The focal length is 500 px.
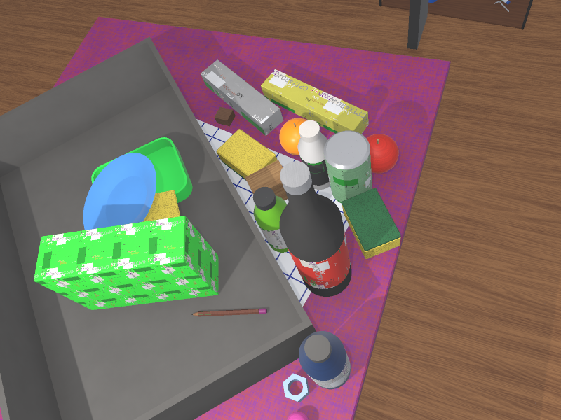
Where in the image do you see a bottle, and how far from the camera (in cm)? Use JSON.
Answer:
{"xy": [270, 216], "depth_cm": 68.4}

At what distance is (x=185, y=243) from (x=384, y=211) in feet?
0.97

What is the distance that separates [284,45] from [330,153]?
0.38 meters

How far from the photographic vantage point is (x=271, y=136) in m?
0.89

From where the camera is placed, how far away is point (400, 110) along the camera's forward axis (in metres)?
0.86

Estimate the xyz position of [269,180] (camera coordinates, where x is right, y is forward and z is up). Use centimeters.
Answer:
(-1.7, 78.2, 4.6)

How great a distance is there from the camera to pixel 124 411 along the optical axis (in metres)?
0.72

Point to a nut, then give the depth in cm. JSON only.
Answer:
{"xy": [289, 382], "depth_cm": 68.3}

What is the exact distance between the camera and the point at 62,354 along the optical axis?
0.78 meters

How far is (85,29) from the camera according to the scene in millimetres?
2530

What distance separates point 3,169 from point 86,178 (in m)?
0.18

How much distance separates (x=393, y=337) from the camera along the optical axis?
157.9 cm

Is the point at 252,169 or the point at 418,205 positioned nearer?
the point at 252,169

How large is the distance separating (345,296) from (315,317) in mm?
54

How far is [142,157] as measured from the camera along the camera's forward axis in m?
0.80

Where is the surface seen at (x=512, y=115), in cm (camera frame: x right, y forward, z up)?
(86.5, 184.9, 35.2)

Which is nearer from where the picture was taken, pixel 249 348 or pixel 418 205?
pixel 249 348

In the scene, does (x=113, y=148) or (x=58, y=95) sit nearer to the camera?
(x=58, y=95)

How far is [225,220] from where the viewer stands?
82.8 centimetres

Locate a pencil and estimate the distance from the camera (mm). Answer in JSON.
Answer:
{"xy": [231, 312], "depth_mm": 748}
